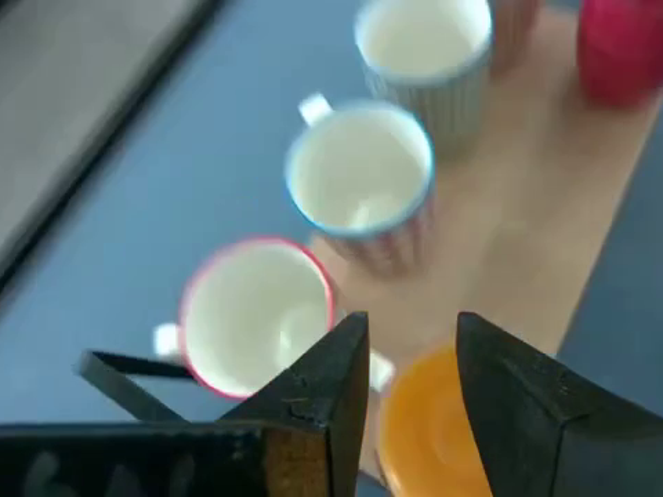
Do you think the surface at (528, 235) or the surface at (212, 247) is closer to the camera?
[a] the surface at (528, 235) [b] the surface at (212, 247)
[a] the surface at (528, 235)
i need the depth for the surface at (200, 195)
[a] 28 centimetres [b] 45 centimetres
[b] 45 centimetres
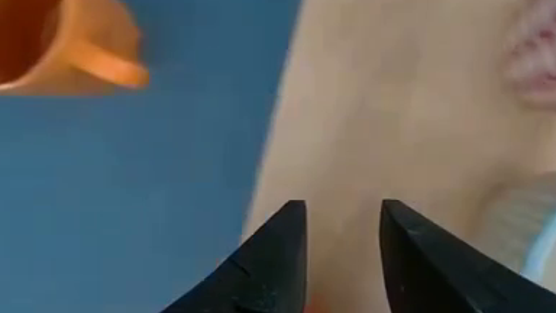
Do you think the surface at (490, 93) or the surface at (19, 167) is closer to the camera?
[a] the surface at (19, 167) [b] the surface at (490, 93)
[b] the surface at (490, 93)
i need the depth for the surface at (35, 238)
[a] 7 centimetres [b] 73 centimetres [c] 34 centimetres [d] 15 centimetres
[c] 34 centimetres
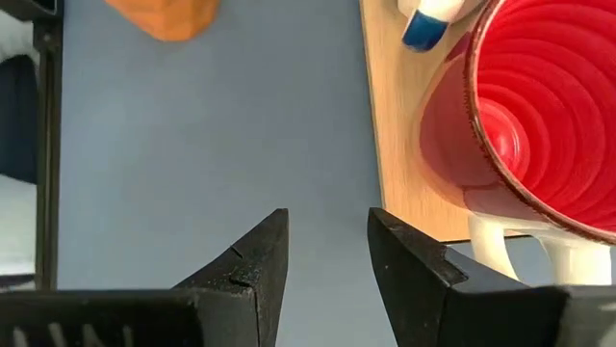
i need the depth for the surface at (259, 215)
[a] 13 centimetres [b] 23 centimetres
[b] 23 centimetres
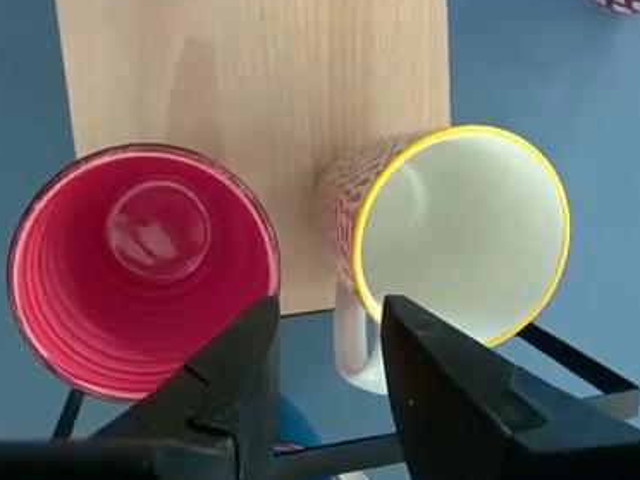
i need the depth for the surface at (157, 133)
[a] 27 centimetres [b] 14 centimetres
[a] 27 centimetres
